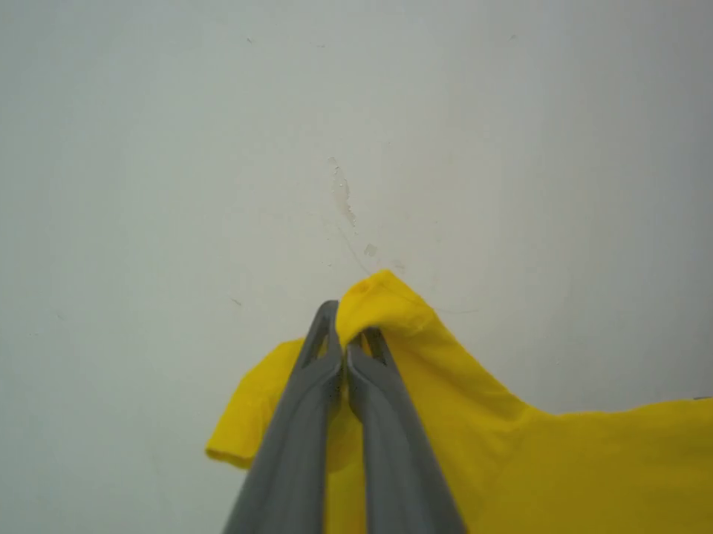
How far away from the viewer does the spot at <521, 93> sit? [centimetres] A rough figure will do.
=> 38
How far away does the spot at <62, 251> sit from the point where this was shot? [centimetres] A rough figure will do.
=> 31
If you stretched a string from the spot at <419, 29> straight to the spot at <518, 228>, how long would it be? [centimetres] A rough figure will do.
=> 23
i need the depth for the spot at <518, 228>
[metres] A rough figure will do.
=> 0.40
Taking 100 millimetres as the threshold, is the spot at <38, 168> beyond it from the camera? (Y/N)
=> Y
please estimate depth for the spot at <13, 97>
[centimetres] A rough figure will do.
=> 30
